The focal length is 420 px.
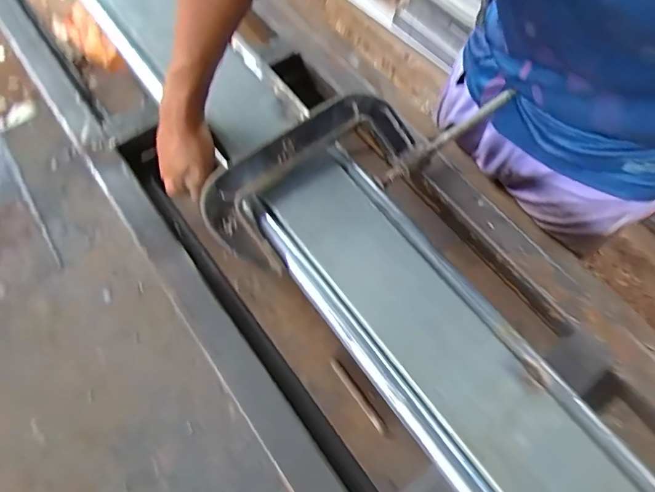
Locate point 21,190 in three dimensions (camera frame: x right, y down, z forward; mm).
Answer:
(-441, -80, 604)

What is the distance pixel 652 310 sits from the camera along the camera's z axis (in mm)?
1304

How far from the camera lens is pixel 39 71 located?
1.944 ft

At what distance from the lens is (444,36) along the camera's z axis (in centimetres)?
139.8

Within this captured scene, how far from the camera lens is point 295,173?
1.461 feet

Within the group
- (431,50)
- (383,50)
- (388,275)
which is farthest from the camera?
(383,50)

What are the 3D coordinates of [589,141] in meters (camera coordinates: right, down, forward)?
(0.293, -0.117, 0.468)

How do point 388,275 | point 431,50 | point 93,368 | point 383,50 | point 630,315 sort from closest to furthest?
point 388,275
point 93,368
point 630,315
point 431,50
point 383,50

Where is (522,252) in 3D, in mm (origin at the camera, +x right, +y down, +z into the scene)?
(208, 7, 446)

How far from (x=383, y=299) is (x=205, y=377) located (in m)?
0.255

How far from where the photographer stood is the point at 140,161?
21.11 inches

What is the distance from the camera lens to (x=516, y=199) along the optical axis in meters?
0.612

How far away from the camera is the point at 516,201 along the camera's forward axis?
0.612m

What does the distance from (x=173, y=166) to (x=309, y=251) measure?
0.578 ft

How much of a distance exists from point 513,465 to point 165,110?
44.8 cm

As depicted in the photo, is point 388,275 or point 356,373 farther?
point 356,373

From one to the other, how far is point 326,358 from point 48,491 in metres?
0.343

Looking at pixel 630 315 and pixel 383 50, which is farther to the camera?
pixel 383 50

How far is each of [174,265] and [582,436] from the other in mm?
412

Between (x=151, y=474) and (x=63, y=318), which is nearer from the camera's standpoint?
(x=151, y=474)

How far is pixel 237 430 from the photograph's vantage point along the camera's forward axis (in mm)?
487

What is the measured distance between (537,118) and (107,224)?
0.593 meters

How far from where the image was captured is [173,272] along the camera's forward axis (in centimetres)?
44.3
